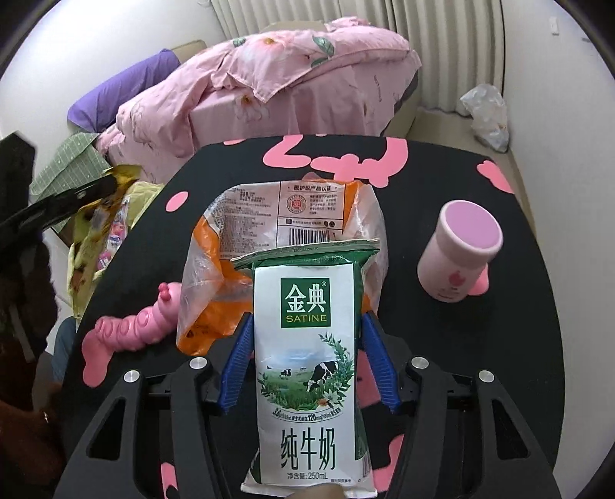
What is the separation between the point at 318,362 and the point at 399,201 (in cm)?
20.1

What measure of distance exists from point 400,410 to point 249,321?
0.08 meters

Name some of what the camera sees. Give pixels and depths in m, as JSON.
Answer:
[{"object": "pink cup", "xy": [459, 253], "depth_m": 0.130}, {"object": "pink caterpillar toy", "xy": [135, 323], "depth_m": 0.163}]

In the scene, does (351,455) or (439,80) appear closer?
(351,455)

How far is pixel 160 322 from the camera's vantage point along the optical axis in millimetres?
161

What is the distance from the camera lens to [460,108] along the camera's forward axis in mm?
1388

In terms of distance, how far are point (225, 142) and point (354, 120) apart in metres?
0.27

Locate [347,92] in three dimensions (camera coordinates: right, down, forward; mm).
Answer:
(82, -345, 401)

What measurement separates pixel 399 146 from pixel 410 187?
3.98 inches

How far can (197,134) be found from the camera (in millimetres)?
555

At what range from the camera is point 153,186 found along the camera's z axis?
1.144 ft

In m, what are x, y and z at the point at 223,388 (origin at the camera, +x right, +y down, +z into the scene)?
(-0.028, 0.043, 0.067)

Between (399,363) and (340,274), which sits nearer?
(399,363)

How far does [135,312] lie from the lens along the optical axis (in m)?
0.20

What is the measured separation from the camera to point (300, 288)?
4.41 inches

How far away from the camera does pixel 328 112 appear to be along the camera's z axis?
1.334 feet

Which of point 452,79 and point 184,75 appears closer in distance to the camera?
point 184,75

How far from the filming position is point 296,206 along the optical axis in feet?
0.55
